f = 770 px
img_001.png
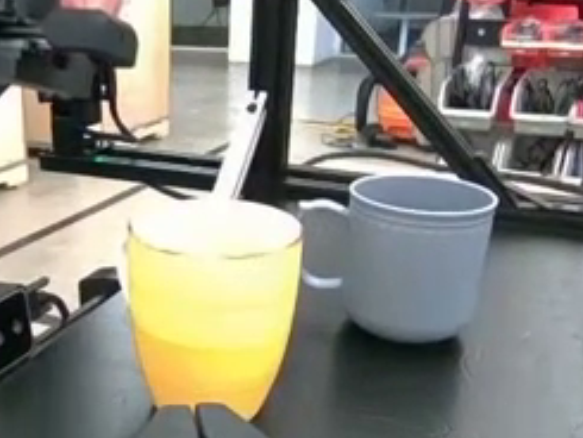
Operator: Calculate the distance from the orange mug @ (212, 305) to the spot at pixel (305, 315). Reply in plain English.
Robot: Around 7.6 inches.
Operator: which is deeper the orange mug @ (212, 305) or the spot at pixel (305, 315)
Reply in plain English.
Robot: The spot at pixel (305, 315) is more distant.
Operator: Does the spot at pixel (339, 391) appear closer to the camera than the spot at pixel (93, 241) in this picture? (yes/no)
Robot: yes
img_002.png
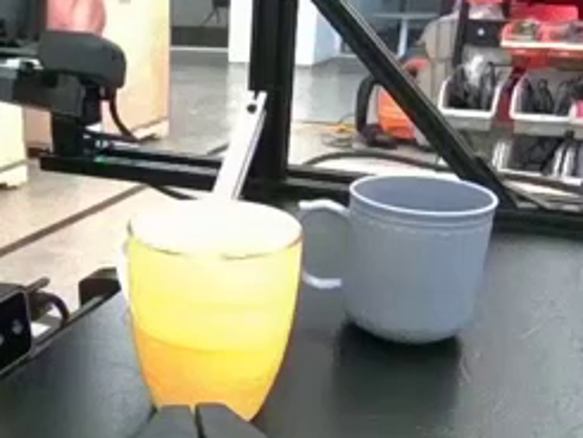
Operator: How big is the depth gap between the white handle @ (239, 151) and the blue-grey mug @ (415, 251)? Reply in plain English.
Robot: Close to 10.5 inches.
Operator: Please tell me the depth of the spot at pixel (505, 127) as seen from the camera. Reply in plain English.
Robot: Somewhere near 86.9 inches.
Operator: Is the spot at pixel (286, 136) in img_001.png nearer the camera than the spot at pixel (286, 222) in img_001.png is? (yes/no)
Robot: no
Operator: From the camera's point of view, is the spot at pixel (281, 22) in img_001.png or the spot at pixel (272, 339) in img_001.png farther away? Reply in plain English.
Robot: The spot at pixel (281, 22) in img_001.png lies farther out.
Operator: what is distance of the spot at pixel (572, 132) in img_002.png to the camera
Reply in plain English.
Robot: Looks like 84.5 inches.
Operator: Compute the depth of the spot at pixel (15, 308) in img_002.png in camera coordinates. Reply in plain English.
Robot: About 16.8 inches from the camera.
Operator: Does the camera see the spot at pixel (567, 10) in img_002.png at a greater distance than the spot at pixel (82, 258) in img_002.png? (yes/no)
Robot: no
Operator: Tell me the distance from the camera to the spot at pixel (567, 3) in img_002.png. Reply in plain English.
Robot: The depth is 87.2 inches.
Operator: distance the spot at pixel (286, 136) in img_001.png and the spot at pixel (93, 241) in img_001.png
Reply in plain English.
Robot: 94.1 inches
